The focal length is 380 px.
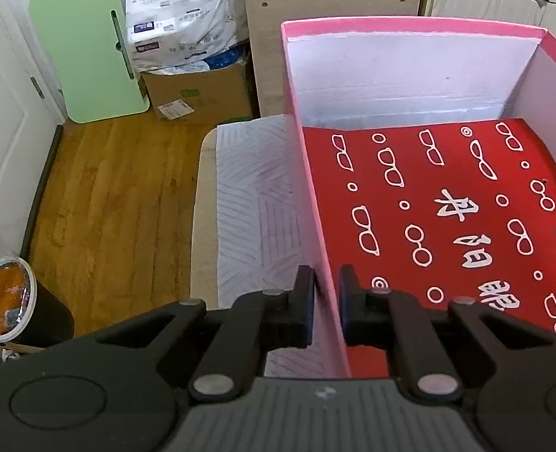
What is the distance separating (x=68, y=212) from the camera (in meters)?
1.173

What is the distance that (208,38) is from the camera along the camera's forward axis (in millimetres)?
1029

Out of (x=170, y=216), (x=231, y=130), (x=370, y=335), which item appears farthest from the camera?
(x=170, y=216)

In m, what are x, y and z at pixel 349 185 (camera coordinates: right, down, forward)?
(0.046, -0.026, 0.242)

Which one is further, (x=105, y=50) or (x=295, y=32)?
(x=105, y=50)

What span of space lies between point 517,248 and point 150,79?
120.1 cm

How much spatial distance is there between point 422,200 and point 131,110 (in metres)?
1.367

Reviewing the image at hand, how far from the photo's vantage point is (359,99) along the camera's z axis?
25.1 cm

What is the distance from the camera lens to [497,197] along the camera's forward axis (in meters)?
0.226

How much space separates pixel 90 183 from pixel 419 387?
1.364 meters

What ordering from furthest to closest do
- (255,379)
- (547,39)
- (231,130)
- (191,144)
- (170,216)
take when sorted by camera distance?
(191,144) → (170,216) → (231,130) → (547,39) → (255,379)

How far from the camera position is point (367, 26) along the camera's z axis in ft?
0.695

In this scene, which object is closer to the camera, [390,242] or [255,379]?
[255,379]

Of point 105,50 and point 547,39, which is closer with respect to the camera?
point 547,39

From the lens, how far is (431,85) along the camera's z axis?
244mm

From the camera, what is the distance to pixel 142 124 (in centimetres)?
134.4

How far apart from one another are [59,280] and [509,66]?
1.221 m

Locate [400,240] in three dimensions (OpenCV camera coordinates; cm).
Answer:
(7.0, 0.9, 21.5)

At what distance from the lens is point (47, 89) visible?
1.233m

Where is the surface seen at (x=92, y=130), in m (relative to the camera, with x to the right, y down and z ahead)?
(-0.745, -0.354, 1.361)

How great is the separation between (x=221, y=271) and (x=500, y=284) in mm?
170

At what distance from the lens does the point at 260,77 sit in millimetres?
1024

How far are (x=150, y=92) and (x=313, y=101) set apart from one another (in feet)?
3.611
